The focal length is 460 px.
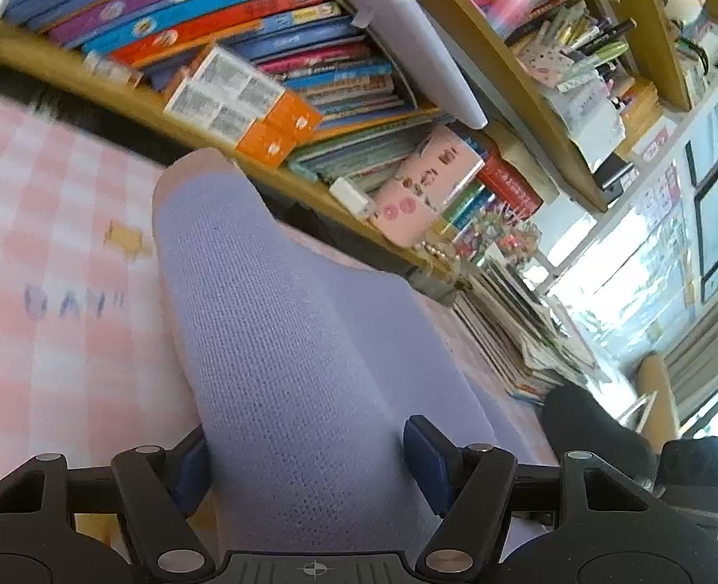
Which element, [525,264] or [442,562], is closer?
[442,562]

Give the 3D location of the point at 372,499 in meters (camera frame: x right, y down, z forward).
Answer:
(0.005, 0.057, 0.118)

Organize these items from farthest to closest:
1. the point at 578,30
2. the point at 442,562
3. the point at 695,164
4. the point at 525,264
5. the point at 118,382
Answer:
the point at 695,164, the point at 525,264, the point at 578,30, the point at 118,382, the point at 442,562

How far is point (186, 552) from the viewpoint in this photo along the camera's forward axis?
0.191 feet

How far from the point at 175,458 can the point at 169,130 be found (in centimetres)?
38.4

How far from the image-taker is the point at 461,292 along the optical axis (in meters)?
0.722

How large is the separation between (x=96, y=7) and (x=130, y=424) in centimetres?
40.0

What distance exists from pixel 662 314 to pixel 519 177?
226.5 centimetres

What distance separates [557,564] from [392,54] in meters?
0.544

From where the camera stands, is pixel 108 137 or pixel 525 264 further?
pixel 525 264

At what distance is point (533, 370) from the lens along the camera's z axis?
0.597m

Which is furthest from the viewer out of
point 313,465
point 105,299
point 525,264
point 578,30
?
point 525,264

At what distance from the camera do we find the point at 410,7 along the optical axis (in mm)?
363

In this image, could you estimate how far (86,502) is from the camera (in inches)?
2.91

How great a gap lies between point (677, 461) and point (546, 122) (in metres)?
0.499

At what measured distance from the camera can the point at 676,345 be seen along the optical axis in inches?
121.63

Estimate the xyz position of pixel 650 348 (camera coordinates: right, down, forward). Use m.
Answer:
(2.057, 0.362, 2.733)

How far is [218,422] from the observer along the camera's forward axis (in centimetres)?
12.1

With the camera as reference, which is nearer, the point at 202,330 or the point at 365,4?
the point at 202,330

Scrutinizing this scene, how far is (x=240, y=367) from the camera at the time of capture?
0.130 meters

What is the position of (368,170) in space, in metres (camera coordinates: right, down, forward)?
(0.014, -0.162, 0.598)

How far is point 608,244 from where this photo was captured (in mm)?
1491

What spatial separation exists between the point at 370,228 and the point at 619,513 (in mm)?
528
